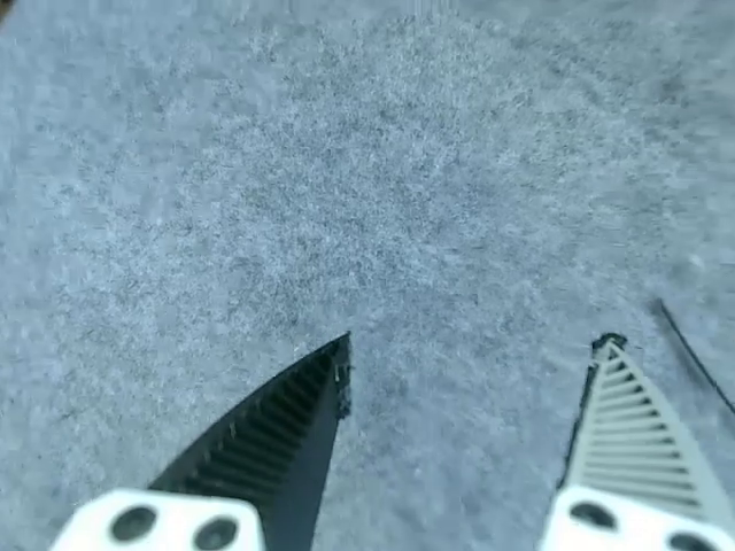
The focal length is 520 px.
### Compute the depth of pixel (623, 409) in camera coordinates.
About 0.098 meters.

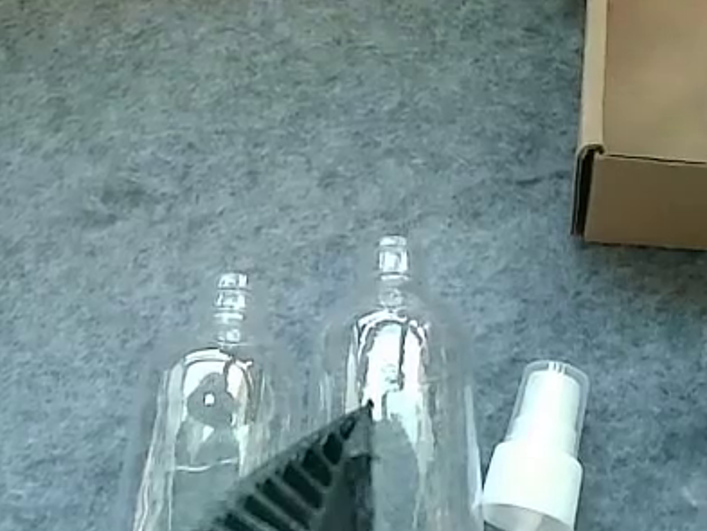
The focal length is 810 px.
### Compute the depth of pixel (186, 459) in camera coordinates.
About 0.198 meters.

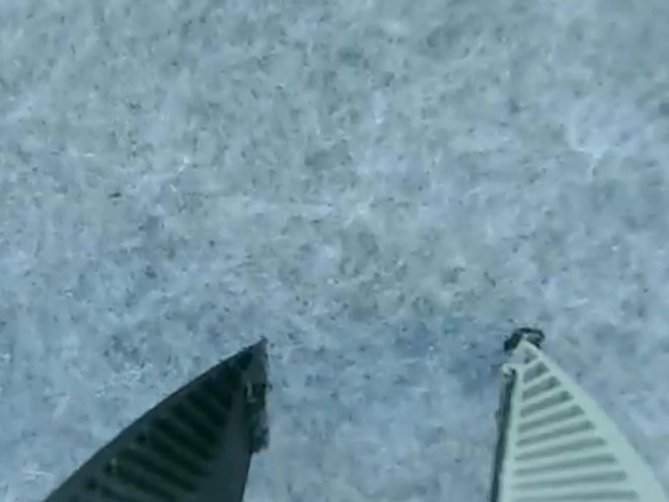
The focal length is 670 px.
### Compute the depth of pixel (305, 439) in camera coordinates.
About 0.131 meters.

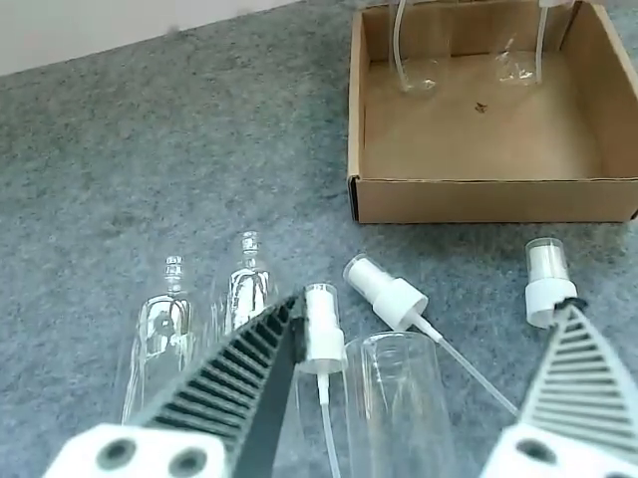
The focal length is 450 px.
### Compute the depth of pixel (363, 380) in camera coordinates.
About 0.215 meters.

